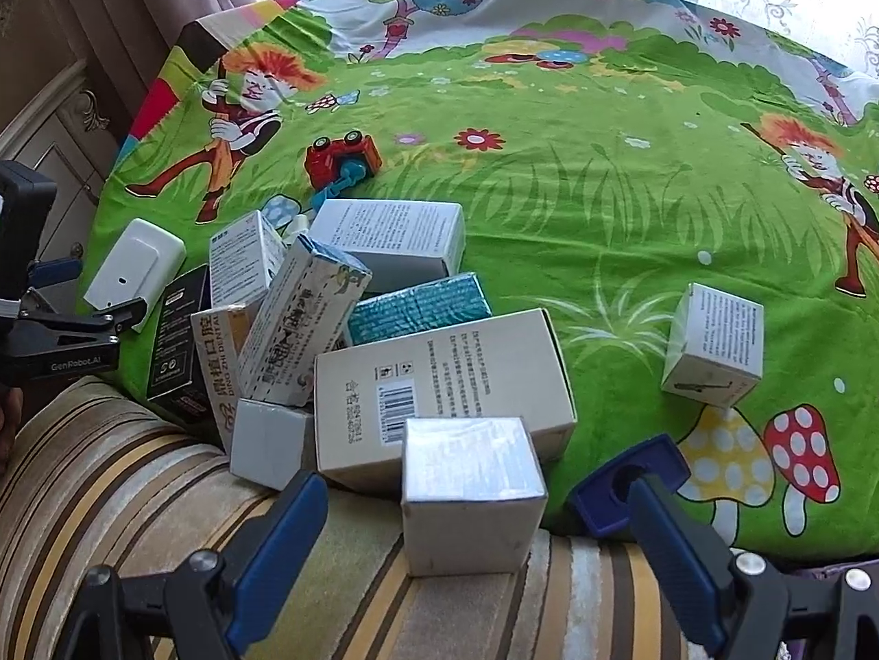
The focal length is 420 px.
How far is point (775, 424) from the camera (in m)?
0.183
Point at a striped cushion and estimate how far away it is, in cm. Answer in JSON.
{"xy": [404, 652], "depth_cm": 10.2}
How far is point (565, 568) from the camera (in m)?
0.137
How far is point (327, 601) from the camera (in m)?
0.114
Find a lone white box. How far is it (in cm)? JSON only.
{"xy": [713, 346], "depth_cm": 16.4}
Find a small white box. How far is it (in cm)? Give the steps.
Pixel: (470, 494)
Edge pixels: (401, 497), (546, 497)
Apparent span = 546 - 401 = 145 px
Physical span ≈ 3.9 cm
Depth = focal length · physical span / apparent span = 420 · 3.9 / 145 = 11.3 cm
